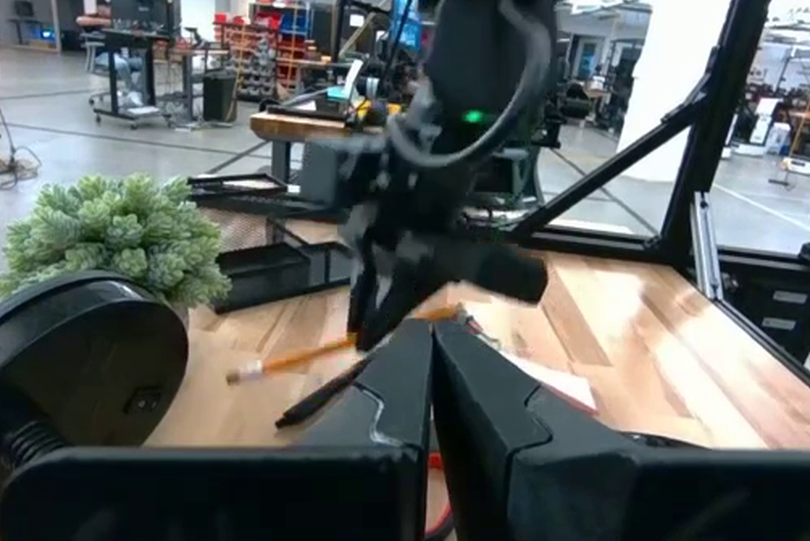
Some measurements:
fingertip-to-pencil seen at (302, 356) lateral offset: left 8.3 centimetres
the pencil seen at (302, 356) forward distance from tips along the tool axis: 27.0 centimetres
